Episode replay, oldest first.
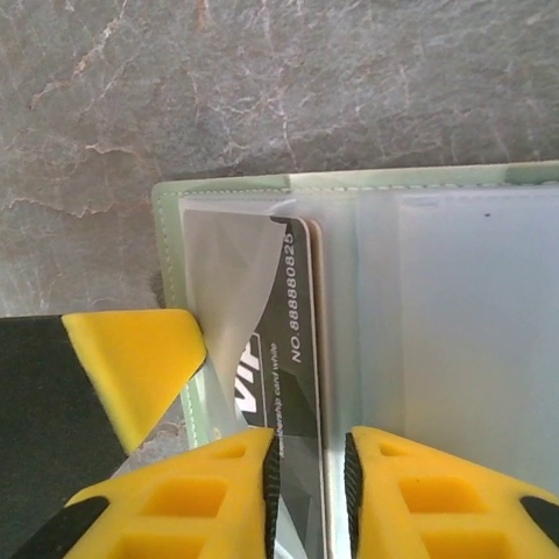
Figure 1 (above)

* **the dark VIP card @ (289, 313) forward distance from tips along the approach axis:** 0.021 m
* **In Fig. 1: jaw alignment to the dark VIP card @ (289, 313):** left by 0.005 m; up by 0.019 m
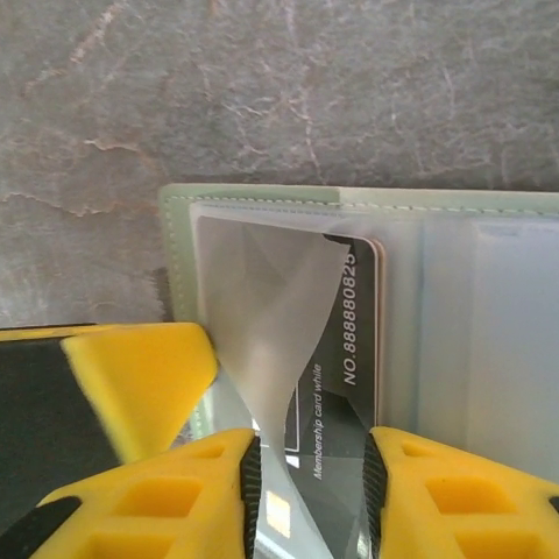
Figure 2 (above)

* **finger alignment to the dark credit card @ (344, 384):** right by 0.007 m; up by 0.005 m
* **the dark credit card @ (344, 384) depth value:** 0.104 m
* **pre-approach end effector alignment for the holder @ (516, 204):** right by 0.036 m; up by 0.049 m
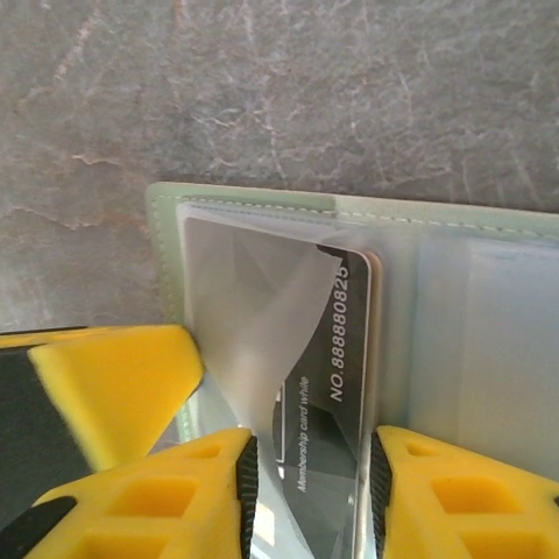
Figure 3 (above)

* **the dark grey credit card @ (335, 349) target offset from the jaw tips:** right by 0.005 m; up by 0.017 m; forward by 0.010 m
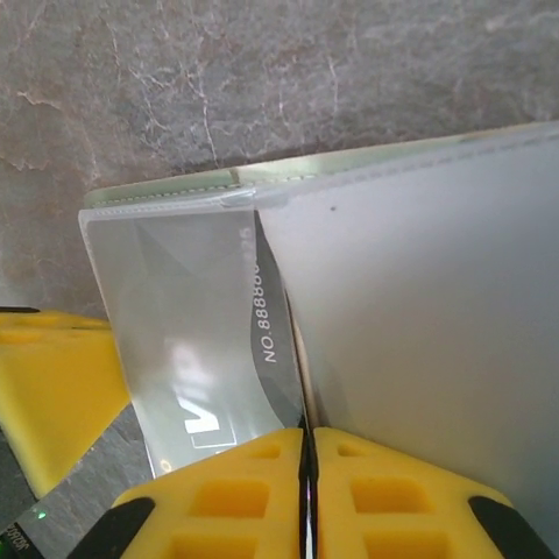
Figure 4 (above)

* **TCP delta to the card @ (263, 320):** left by 0.010 m; up by 0.024 m; forward by 0.010 m
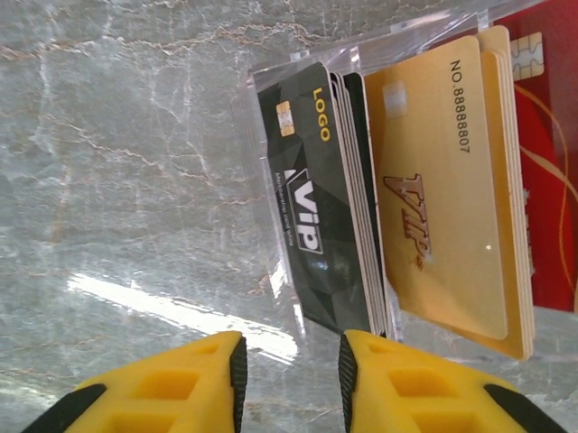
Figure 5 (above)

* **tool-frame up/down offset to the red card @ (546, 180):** up by 0.038 m
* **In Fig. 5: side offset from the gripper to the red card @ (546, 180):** right by 0.071 m
